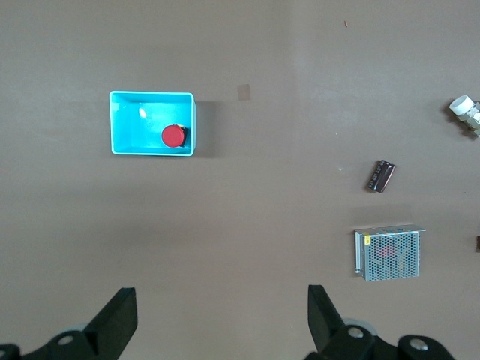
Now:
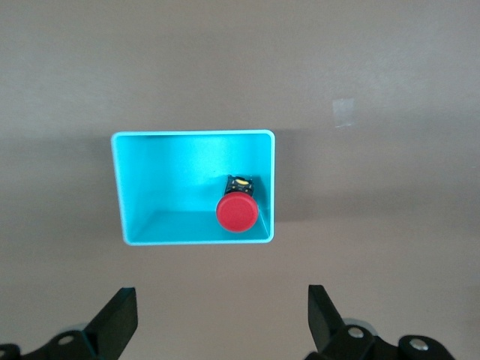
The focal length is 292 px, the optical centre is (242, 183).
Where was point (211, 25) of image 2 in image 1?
[170, 42]
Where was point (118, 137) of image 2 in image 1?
[112, 94]
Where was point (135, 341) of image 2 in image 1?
[114, 236]
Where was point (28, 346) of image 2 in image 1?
[46, 235]
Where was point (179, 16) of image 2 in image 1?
[152, 36]
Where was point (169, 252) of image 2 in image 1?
[139, 175]
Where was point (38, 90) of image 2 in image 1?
[72, 72]
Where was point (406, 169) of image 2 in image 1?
[284, 129]
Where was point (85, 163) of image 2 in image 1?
[93, 115]
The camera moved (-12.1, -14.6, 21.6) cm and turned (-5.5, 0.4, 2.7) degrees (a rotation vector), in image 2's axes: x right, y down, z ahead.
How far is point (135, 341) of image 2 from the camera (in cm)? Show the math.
In image 1: (114, 236)
Lens distortion: small
Corrected for the turn = (114, 236) rotated by (5.5, -0.4, -2.7) degrees = (115, 214)
Parallax in y = 214 − 341 = -127 px
Pixels from centre = 214 − 183 = 31 px
Depth = (focal length × move down − pixels from centre × move ahead) ÷ parallax = (292 × (-14.6) − 31 × 21.6) ÷ (-127) = (-4263.2 − 669.6) ÷ (-127) = -4932.8 ÷ (-127) = 38.8 cm
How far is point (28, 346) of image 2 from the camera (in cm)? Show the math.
In image 1: (46, 235)
Lens distortion: small
Corrected for the turn = (46, 235) rotated by (5.5, -0.4, -2.7) degrees = (48, 216)
Parallax in y = 216 − 346 = -130 px
Pixels from centre = 216 − 183 = 33 px
Depth = (focal length × move down − pixels from centre × move ahead) ÷ parallax = (292 × (-14.6) − 33 × 21.6) ÷ (-130) = (-4263.2 − 712.8) ÷ (-130) = -4976 ÷ (-130) = 38.3 cm
